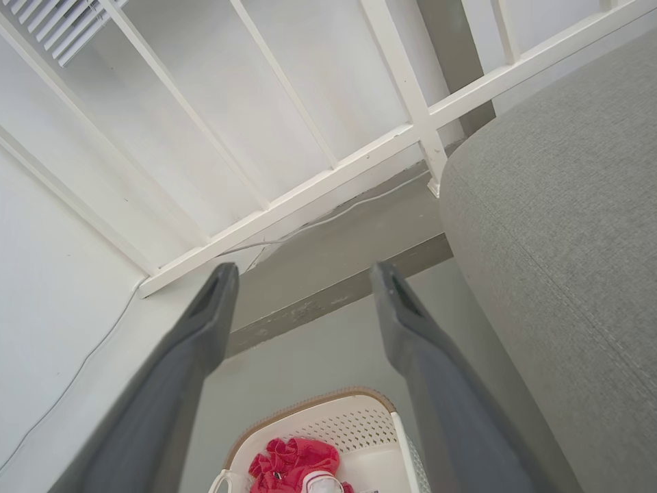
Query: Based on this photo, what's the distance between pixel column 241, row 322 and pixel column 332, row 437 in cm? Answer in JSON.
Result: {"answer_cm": 40.6}
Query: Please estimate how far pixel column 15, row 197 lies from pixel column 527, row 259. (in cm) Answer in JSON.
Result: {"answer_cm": 101.3}
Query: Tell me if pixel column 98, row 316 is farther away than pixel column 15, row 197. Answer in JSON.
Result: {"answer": true}
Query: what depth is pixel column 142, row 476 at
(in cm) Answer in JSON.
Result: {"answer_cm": 5.2}
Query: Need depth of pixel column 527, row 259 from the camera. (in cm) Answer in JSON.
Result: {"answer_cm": 28.9}
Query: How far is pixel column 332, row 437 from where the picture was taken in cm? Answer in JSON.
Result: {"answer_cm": 54.6}
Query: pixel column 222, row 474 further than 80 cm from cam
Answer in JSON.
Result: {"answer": false}
